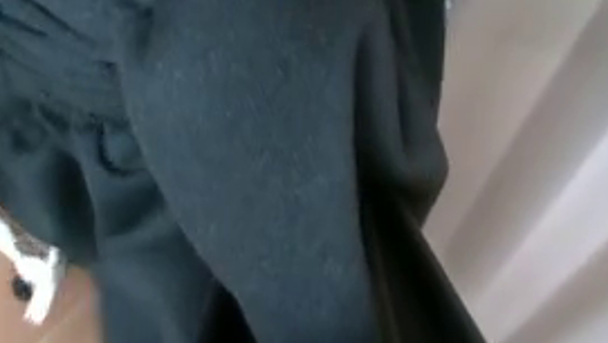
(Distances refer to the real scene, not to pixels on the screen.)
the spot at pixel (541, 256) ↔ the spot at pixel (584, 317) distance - 13.5 cm
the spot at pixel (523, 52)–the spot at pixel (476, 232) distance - 30.6 cm
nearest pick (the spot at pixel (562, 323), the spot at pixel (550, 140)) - The spot at pixel (550, 140)
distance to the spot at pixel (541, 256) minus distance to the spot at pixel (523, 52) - 14.7 cm
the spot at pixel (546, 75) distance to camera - 79.7 cm
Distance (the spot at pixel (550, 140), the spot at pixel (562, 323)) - 36.8 cm
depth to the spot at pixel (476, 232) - 99.9 cm
